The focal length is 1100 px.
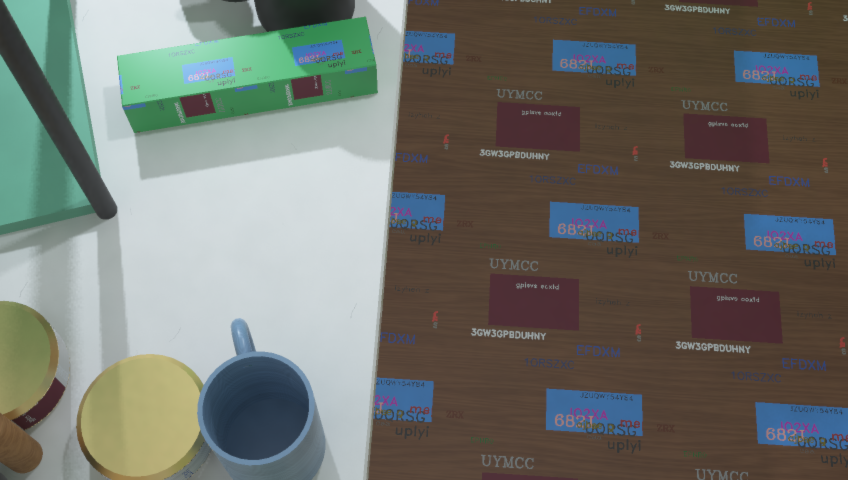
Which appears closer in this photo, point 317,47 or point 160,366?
point 160,366

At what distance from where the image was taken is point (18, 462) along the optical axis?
0.693 m

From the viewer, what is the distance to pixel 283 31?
81.2 cm

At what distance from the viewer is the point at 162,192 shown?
31.54 inches

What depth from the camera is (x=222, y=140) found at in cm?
81.9

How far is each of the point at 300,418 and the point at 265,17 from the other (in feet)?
1.020

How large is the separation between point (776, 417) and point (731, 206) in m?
0.324

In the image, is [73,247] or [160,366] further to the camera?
[73,247]

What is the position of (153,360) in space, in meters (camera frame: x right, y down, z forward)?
(-0.175, 0.078, 0.713)

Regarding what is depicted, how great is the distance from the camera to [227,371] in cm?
65.6

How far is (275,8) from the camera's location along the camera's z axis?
817mm

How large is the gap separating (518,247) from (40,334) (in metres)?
0.983

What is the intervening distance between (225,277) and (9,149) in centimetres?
18.7

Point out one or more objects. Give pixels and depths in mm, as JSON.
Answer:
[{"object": "box", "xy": [247, 74], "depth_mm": 797}]

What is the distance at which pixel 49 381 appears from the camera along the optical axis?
27.92 inches

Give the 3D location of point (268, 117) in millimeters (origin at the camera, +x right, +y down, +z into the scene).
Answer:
(-117, -92, 828)

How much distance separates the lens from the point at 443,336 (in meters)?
1.562

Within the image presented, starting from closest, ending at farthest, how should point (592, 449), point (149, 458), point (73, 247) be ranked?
point (149, 458), point (73, 247), point (592, 449)
